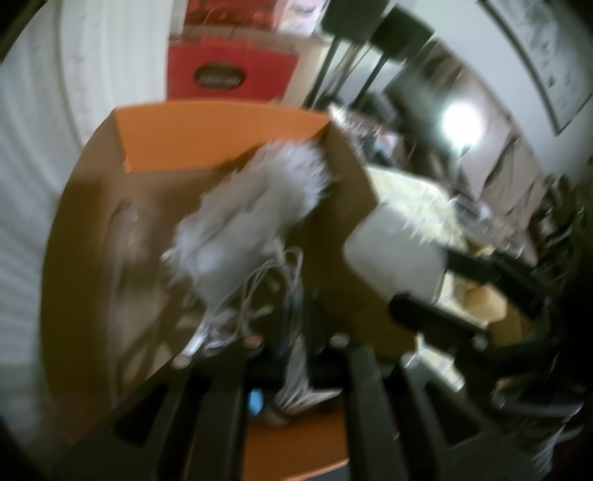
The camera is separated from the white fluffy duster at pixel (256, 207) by 18 cm.
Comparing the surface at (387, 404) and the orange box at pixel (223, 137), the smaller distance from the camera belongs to the surface at (387, 404).
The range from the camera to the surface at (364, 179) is 20 cm.
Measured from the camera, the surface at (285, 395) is 15 cm away.
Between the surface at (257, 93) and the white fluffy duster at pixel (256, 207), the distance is 43 cm.
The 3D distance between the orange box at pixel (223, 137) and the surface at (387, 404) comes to 25 cm.
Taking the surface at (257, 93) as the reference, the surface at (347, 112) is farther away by 20 cm.
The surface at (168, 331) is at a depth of 17 cm.
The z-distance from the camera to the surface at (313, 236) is 25 cm.
